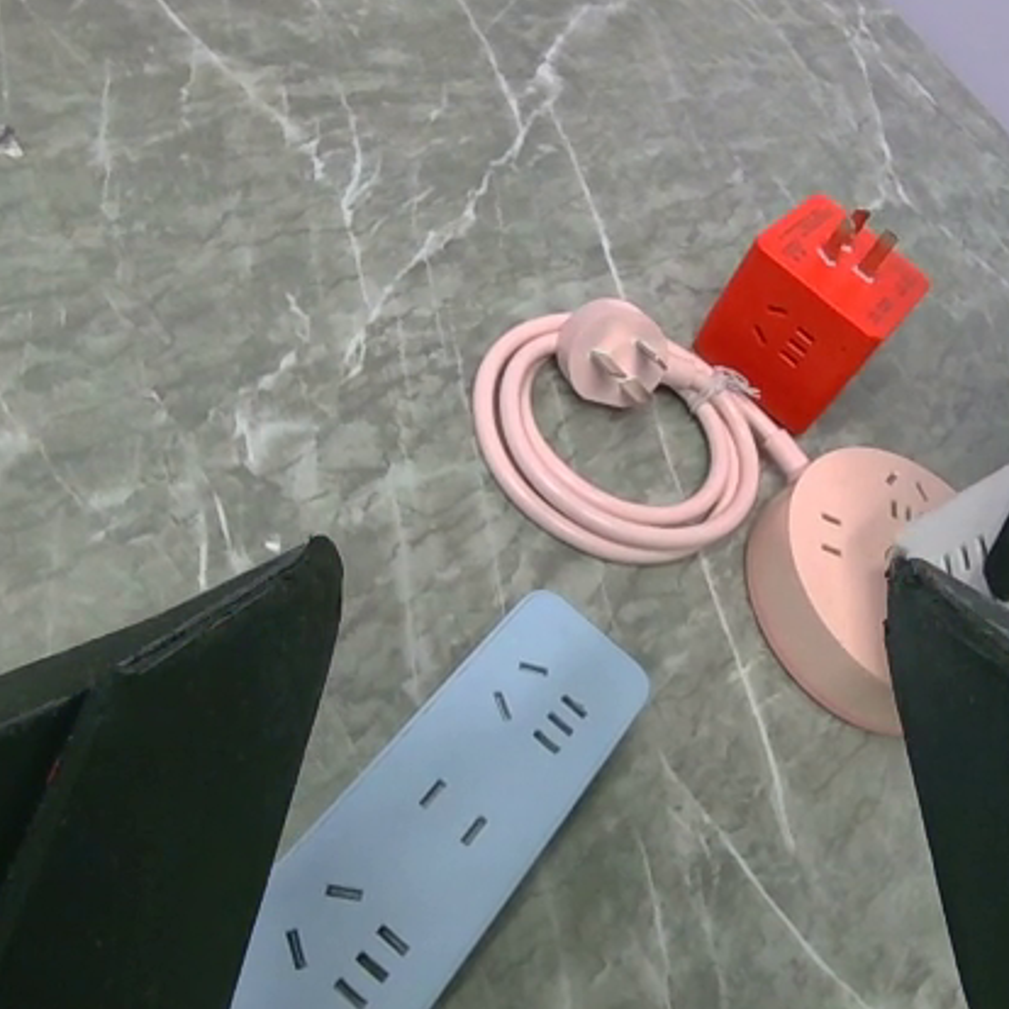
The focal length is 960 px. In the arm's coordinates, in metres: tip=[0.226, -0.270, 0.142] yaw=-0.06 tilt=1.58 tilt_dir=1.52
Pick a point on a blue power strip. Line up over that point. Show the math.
Blue power strip: pixel (444, 844)
Where the gripper would land: (428, 786)
Offset right in the picture ≈ 0.006 m
Offset up in the picture ≈ -0.013 m
Picture right, in the arm's axes = (cos(yaw), sin(yaw)) = (cos(-0.06), sin(-0.06)) = (0.998, -0.060)
Picture up, in the arm's axes = (-sin(yaw), cos(yaw)) = (0.060, 0.998)
Move = offset right * picture right + offset up * picture up = 0.006 * (0.998, -0.060) + (-0.013) * (0.060, 0.998) = (0.005, -0.013) m
Target = tip + move = (0.226, -0.270) + (0.005, -0.013) = (0.231, -0.283) m
Length of the move = sqrt(0.005^2 + (-0.013)^2) = 0.014 m
Lined up already (within 0.02 m)? 0.014 < 0.02, so yes
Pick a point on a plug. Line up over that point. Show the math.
Plug: pixel (810, 315)
Where the gripper would land: (428, 786)
Offset right in the picture ≈ 0.103 m
Offset up in the picture ≈ 0.182 m
Picture right, in the arm's axes = (cos(yaw), sin(yaw)) = (cos(-0.06), sin(-0.06)) = (0.998, -0.060)
Picture up, in the arm's axes = (-sin(yaw), cos(yaw)) = (0.060, 0.998)
Move = offset right * picture right + offset up * picture up = 0.103 * (0.998, -0.060) + 0.182 * (0.060, 0.998) = (0.114, 0.175) m
Target = tip + move = (0.226, -0.270) + (0.114, 0.175) = (0.340, -0.095) m
Length of the move = sqrt(0.114^2 + 0.175^2) = 0.209 m
Lined up already (within 0.02 m)? 0.209 >= 0.02, so no
